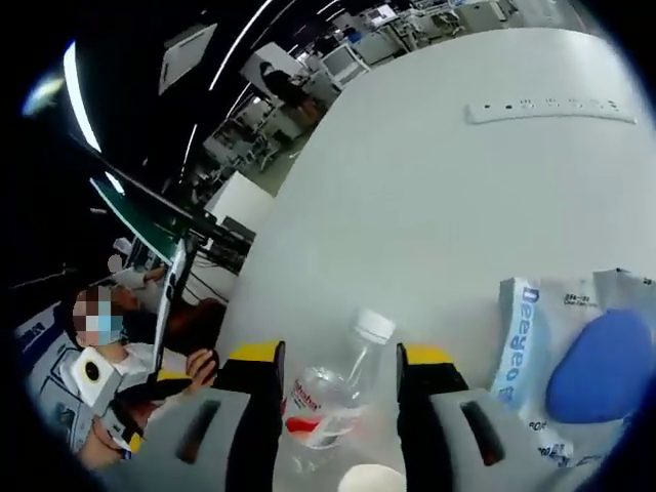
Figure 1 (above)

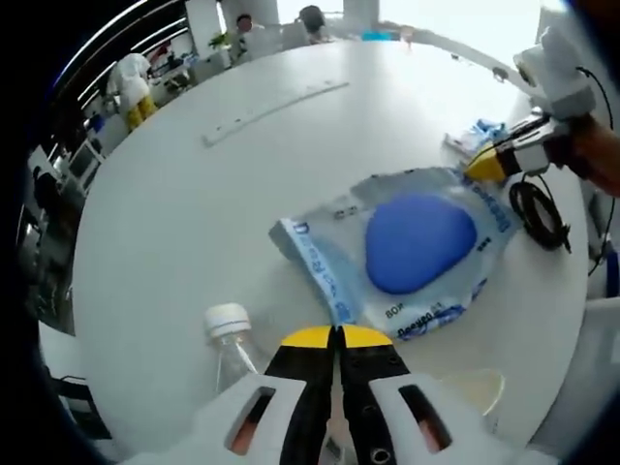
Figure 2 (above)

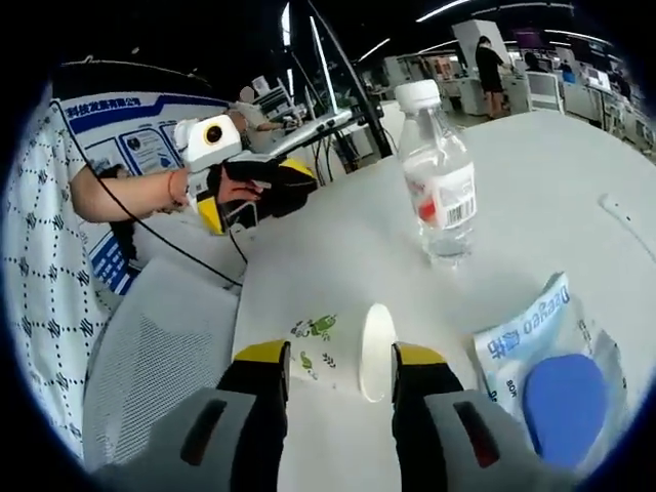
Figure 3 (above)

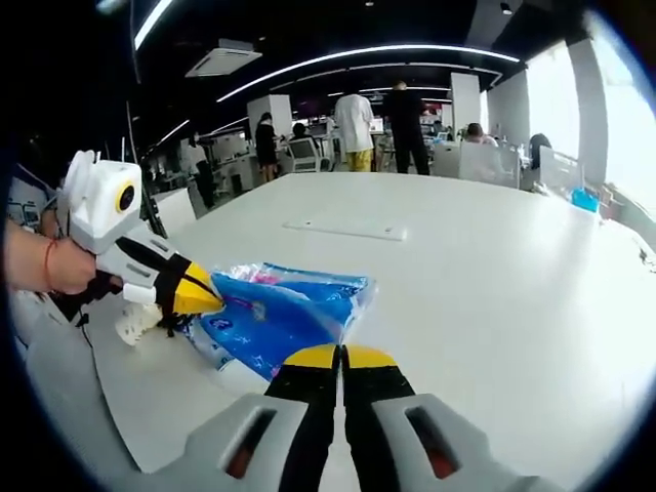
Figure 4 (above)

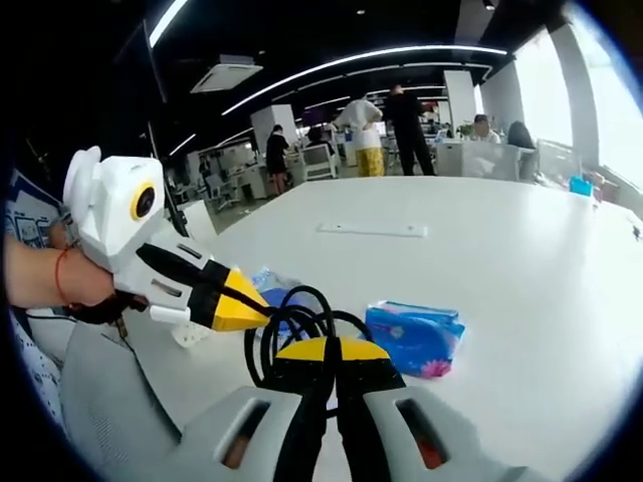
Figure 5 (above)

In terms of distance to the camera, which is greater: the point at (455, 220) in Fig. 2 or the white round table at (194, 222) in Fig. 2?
the white round table at (194, 222) in Fig. 2
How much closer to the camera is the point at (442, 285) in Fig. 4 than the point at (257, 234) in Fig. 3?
0.6 feet
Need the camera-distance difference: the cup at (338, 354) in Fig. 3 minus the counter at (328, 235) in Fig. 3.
around -0.7 feet
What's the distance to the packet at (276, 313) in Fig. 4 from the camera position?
around 0.5 feet
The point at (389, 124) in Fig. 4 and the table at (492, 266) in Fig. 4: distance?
around 8.6 feet
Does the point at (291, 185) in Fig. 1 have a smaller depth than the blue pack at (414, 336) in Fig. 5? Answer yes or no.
no
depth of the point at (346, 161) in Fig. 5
around 16.2 feet
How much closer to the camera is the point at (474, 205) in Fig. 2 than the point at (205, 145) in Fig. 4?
14.2 feet
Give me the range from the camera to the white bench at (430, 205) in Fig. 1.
around 0.7 feet
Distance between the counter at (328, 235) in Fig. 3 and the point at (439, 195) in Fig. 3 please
around 0.7 feet
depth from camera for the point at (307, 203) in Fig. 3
around 1.6 feet
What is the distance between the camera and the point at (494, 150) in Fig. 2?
around 0.4 feet
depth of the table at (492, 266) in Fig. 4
around 1.0 feet
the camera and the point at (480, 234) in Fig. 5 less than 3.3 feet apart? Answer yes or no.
yes
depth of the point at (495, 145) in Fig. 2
around 0.4 feet
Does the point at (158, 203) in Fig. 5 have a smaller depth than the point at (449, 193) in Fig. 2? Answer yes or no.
yes
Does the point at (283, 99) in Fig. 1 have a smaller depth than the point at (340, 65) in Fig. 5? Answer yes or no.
yes
